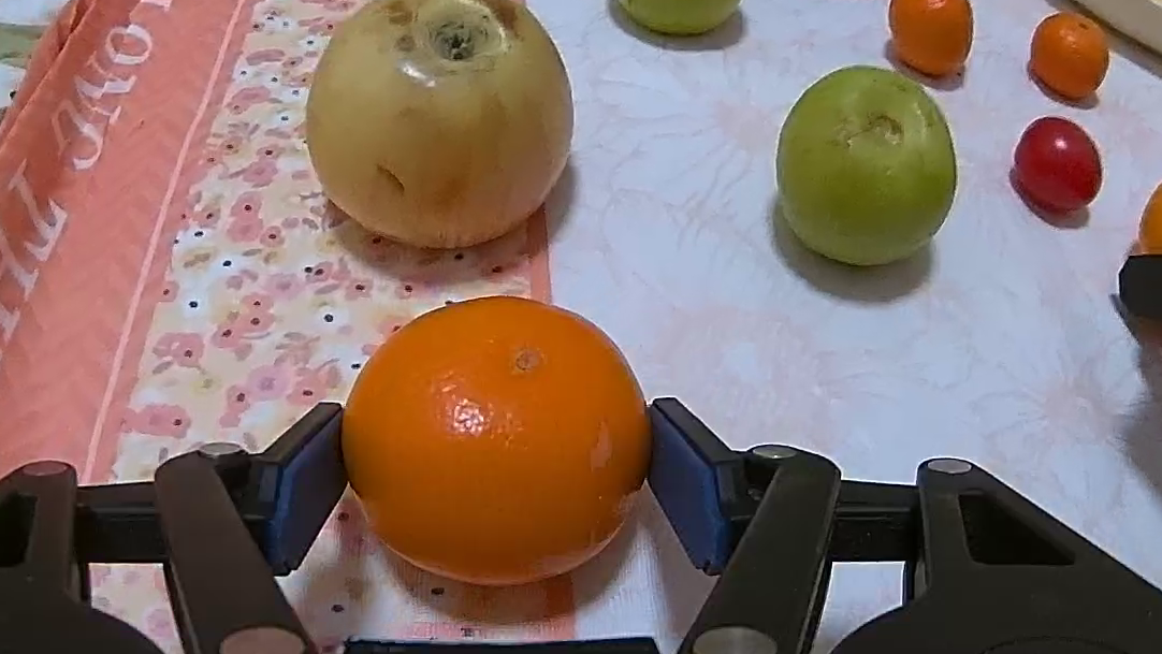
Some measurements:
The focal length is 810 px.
The orange at (495, 425) — how wide is it in reality?
=> 53 millimetres
whats closer to the camera the green apple at (865, 144) or the orange at (495, 425)
=> the orange
